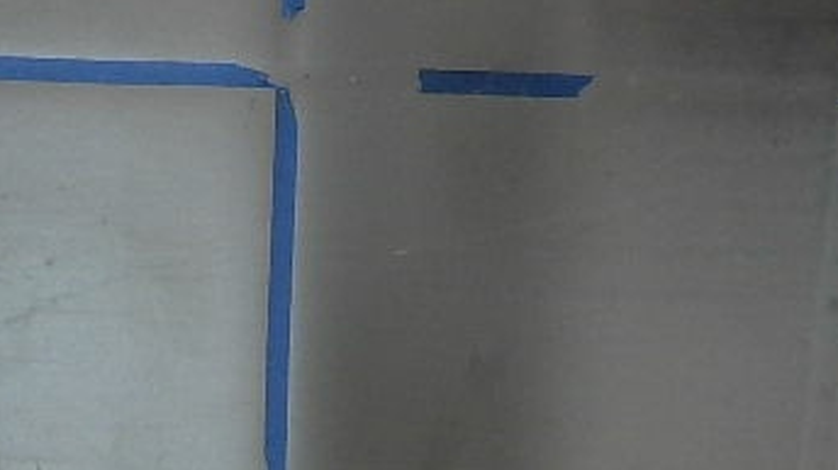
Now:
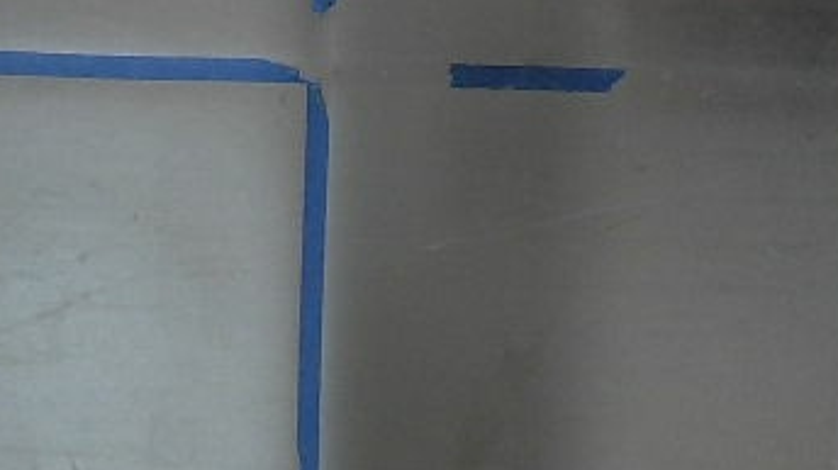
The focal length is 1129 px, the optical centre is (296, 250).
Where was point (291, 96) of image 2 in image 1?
[260, 100]
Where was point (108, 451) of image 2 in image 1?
[75, 456]
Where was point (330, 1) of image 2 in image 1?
[299, 6]
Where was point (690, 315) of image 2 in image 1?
[657, 320]
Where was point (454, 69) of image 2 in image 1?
[422, 74]
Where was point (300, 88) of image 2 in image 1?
[270, 93]
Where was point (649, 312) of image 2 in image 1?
[616, 318]
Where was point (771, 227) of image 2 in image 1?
[737, 233]
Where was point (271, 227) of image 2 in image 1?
[239, 232]
